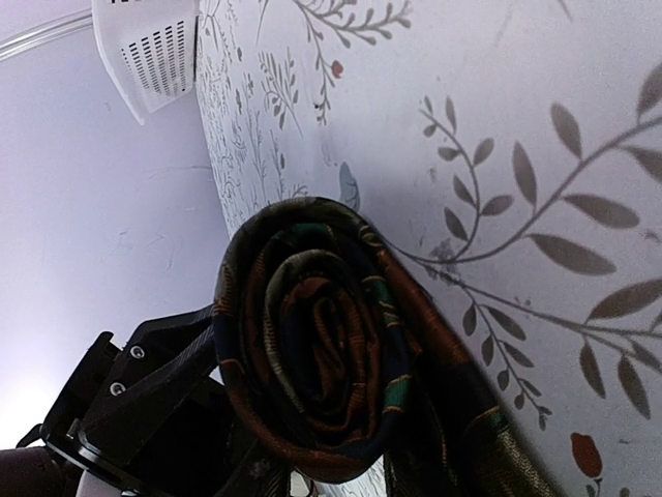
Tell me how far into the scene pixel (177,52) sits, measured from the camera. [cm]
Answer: Roughly 36.2 cm from the viewpoint.
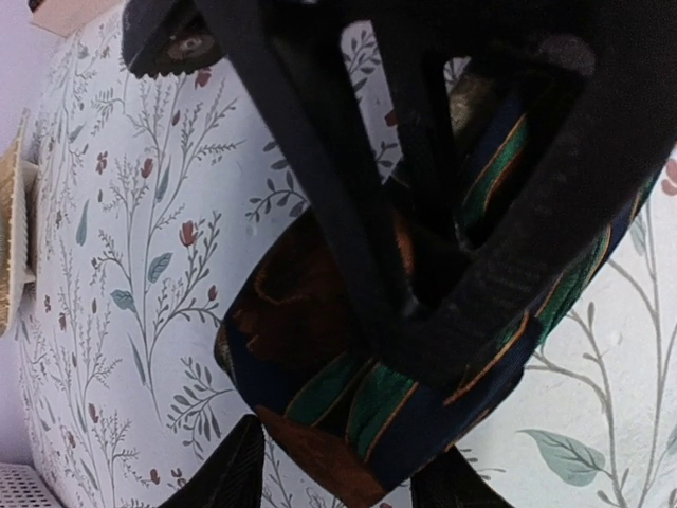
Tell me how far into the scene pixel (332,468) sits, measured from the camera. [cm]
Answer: Roughly 6.7 cm from the viewpoint.
